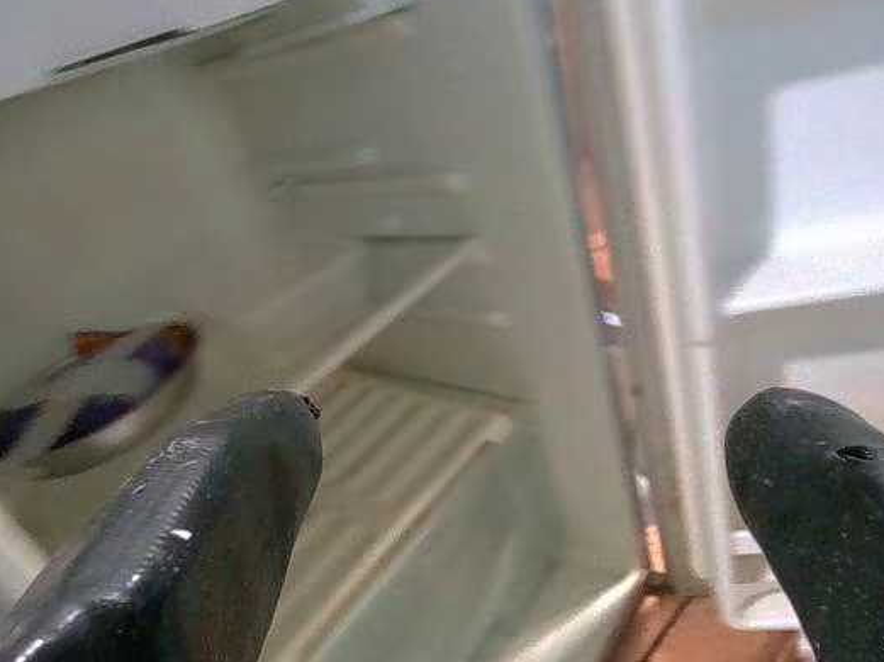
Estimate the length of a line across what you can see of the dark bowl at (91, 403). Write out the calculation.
Actual span ≈ 13.2 cm
Opposite edges: (23, 467), (181, 321)
Span in the image = √((181 − 23)² + (467 − 321)²) = 215 px
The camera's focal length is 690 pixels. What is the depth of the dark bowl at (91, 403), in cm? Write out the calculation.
Distance from the camera = focal length × actual span / span in the image = 690 × 13.2 / 215 = 42.4 cm
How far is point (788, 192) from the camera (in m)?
0.45
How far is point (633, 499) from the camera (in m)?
0.67
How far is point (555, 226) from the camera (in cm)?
51.5
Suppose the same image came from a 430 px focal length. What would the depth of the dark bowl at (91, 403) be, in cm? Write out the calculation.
Distance from the camera = focal length × actual span / span in the image = 430 × 13.2 / 215 = 26.4 cm
